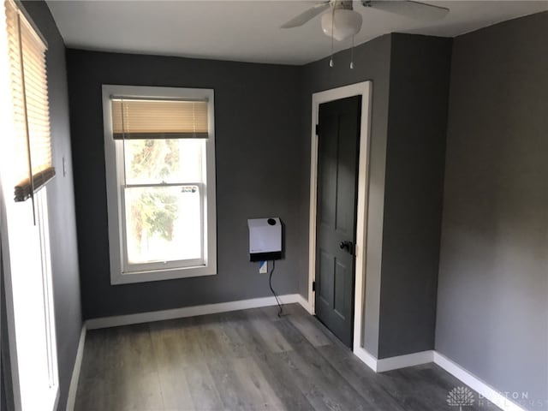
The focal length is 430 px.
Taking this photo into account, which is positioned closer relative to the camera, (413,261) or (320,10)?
(320,10)

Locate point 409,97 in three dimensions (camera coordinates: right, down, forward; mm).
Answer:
(910, -726, 2873)

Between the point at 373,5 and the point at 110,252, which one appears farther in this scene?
the point at 110,252

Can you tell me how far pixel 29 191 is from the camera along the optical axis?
1.49m

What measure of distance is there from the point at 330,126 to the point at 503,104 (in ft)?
4.34

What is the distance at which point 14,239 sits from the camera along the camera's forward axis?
1.53 metres

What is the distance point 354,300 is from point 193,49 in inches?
92.2

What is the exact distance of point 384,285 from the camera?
302 centimetres

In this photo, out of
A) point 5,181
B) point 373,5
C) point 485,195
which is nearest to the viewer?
point 5,181

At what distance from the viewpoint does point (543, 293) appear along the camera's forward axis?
2.39 meters

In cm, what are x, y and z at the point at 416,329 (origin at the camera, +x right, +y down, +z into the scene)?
(105, 91, 315)

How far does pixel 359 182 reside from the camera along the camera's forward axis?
3.16 meters

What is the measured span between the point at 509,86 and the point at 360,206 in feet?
3.97

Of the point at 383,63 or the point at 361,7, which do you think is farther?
the point at 383,63

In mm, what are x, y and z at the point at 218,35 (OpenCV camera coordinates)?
(-378, -1163, 2932)

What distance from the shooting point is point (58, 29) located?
9.05 ft

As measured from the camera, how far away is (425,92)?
2.91 metres

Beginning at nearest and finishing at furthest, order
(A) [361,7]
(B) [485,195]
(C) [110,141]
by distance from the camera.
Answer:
(A) [361,7] → (B) [485,195] → (C) [110,141]

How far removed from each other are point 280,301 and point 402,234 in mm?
1742

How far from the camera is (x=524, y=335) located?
2.51 metres

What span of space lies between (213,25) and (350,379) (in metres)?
2.54

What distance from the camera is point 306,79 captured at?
157 inches

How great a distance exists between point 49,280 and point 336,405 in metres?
1.86
